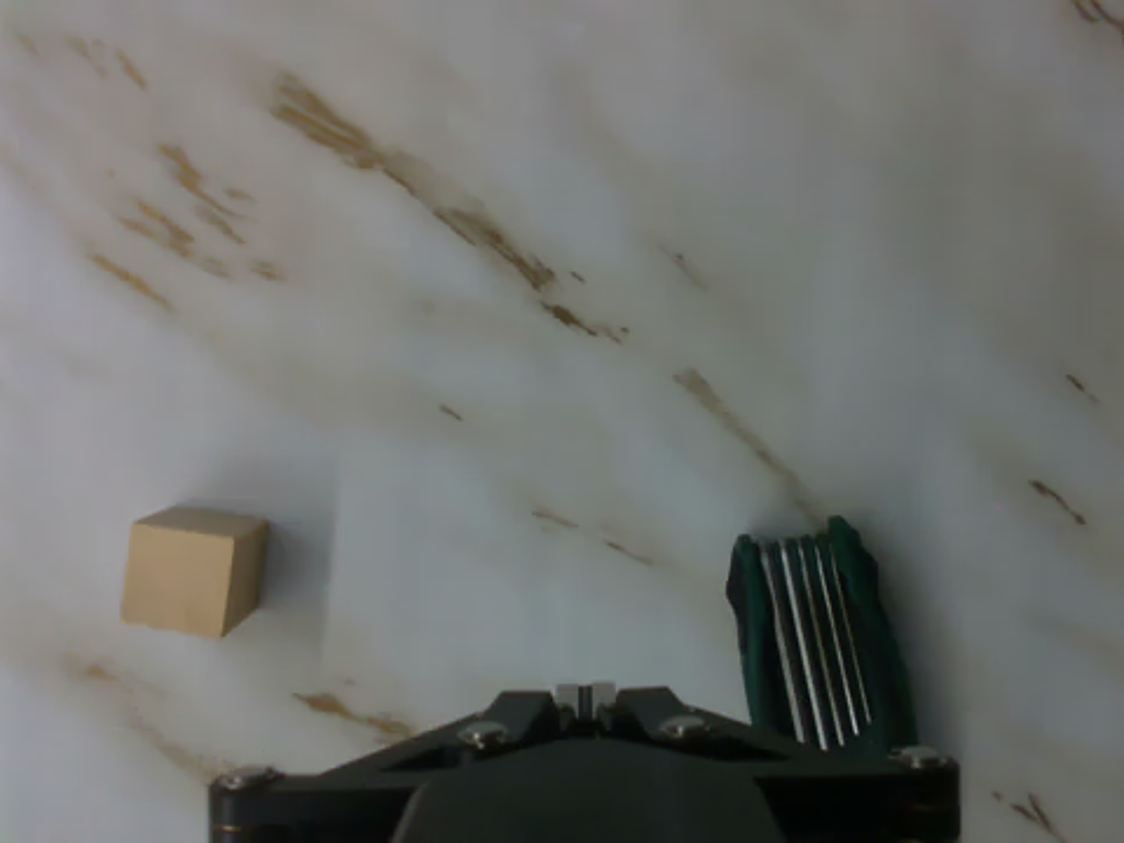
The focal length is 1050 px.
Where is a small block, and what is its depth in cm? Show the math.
Location: (193, 577)
Opposite edges: (128, 561), (260, 580)
Span in the image = sqrt((260 - 128)^2 + (580 - 561)^2) = 133 px
Actual span ≈ 3.8 cm
Distance = focal length * actual span / span in the image = 1050 * 3.8 / 133 = 30.0 cm
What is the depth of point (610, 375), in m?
0.33
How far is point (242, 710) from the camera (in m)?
0.34
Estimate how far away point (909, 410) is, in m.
0.33
